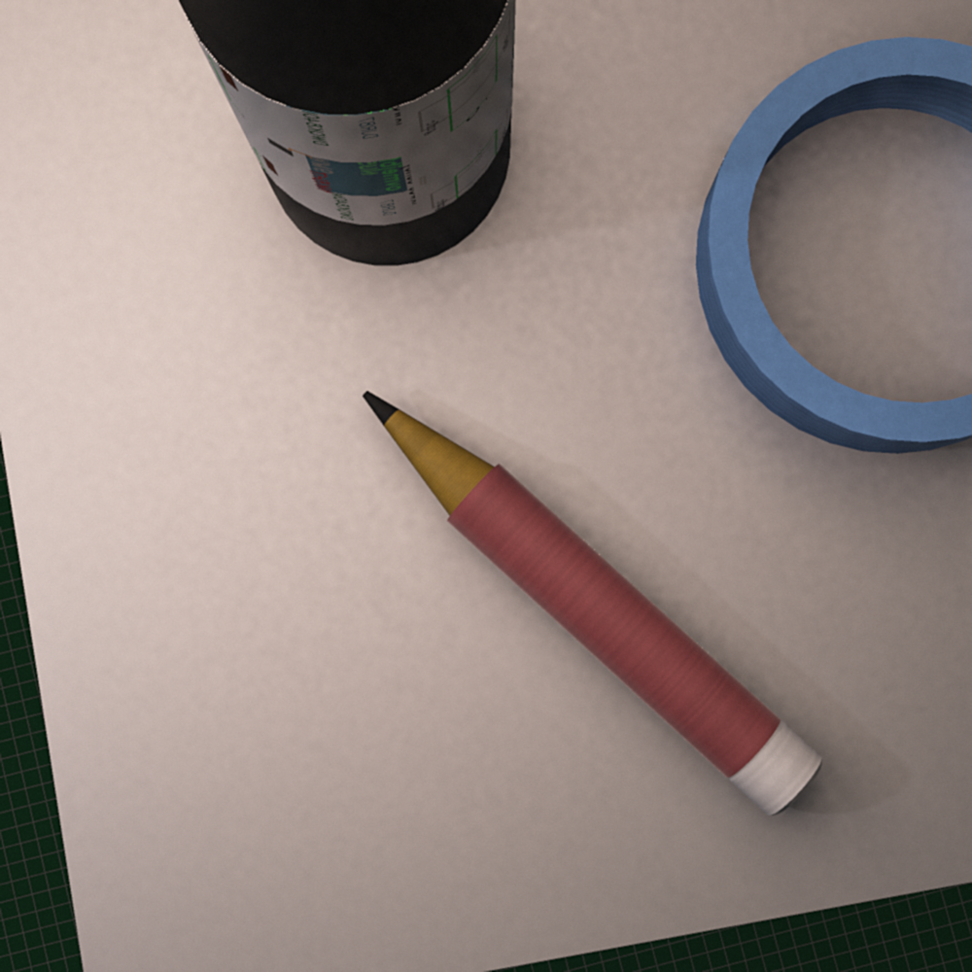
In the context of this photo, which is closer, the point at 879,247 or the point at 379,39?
the point at 379,39

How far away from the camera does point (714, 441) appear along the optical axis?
1.281 ft

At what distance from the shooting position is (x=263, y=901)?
381 mm

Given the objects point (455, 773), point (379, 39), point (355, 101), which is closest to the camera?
point (379, 39)

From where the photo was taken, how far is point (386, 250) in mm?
379

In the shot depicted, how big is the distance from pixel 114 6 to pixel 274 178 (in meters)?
0.086

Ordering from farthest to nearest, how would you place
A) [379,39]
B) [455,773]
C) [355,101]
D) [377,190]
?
[455,773] → [377,190] → [355,101] → [379,39]

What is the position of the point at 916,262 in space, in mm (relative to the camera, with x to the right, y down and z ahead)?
(104, -54, 394)

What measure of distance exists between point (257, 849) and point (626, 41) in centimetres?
21.4

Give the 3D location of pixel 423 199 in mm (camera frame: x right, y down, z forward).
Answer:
(-13, -60, 342)

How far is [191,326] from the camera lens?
394mm

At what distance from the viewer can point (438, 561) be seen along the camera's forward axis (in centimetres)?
38.8

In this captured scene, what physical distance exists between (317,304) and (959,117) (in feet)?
0.529

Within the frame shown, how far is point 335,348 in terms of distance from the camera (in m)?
0.393

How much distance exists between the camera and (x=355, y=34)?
9.86 inches

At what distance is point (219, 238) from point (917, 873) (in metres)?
0.224

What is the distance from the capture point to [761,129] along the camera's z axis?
1.223 feet

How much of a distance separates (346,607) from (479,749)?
0.151 ft

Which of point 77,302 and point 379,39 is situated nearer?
point 379,39

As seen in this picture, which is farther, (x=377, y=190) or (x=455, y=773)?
(x=455, y=773)

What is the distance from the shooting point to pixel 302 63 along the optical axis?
25.7 centimetres

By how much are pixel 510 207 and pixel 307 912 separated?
17.5 cm

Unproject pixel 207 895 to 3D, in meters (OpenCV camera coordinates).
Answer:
(-0.065, 0.096, 0.381)
